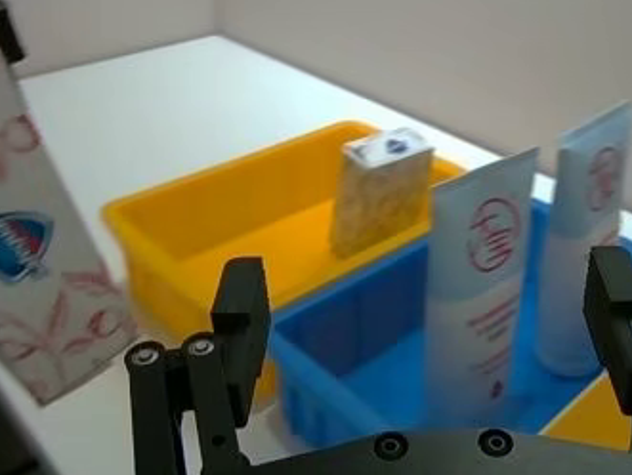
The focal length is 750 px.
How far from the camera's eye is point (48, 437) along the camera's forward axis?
481 mm

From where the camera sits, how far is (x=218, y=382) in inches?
6.01

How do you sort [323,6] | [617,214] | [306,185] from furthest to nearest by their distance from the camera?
1. [323,6]
2. [306,185]
3. [617,214]

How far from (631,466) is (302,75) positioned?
0.886m

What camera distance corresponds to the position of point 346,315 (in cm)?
46.8

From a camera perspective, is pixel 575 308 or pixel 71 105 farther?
pixel 71 105

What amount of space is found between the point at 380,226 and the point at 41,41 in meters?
0.604

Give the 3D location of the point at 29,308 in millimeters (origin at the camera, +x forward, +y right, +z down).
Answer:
(237, -85, 21)

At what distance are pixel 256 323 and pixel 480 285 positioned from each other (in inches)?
8.81

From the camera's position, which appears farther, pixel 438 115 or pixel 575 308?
pixel 438 115

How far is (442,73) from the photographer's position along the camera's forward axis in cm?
79.1

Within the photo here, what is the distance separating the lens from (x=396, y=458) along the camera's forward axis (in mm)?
119

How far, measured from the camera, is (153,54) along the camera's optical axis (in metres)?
1.031

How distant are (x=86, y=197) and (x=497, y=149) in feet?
1.351

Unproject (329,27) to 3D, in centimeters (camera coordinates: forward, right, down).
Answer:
(90.6, 1.7, -25.7)

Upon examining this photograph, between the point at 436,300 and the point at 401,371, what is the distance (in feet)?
0.430

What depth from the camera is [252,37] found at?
1.038 metres

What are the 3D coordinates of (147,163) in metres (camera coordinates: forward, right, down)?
(0.788, -0.170, -0.077)

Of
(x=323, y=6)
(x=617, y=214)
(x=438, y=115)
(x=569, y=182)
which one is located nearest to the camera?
(x=569, y=182)

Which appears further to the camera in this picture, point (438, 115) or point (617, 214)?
point (438, 115)

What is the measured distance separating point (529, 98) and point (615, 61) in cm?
10.4

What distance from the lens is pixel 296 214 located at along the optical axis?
2.162ft

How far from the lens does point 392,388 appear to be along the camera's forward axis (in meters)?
0.486
